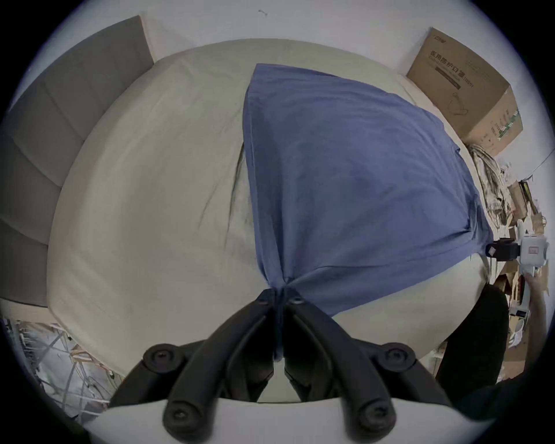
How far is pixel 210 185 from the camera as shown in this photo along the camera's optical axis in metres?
0.174

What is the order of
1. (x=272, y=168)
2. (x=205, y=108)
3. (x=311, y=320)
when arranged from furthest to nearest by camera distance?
1. (x=205, y=108)
2. (x=272, y=168)
3. (x=311, y=320)

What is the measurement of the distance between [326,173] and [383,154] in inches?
4.40

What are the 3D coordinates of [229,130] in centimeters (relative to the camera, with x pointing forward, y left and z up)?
(20.2, 6.8, 12.9)

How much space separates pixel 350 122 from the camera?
0.217 m

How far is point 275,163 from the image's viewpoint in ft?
0.621

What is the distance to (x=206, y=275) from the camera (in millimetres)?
159

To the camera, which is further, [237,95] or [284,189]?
[237,95]

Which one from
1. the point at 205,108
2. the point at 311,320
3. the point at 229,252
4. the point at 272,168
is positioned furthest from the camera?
the point at 205,108

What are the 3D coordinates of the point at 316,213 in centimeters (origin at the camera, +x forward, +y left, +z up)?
(17.8, -4.3, 1.0)

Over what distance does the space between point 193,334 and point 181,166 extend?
0.674 feet

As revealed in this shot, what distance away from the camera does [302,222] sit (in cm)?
17.4

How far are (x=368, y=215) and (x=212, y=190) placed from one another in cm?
18.6

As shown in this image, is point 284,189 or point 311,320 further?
point 284,189

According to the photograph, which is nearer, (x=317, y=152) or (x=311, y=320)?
(x=311, y=320)

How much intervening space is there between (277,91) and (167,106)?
0.219m

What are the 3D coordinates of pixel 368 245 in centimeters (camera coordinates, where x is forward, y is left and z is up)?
(17.1, -10.4, -2.6)

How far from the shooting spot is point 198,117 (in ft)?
0.692

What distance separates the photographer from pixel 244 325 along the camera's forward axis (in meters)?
0.068

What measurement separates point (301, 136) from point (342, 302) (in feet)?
0.719

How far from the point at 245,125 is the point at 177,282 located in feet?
0.735

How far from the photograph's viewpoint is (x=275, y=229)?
16.9cm

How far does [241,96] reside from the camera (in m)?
0.232
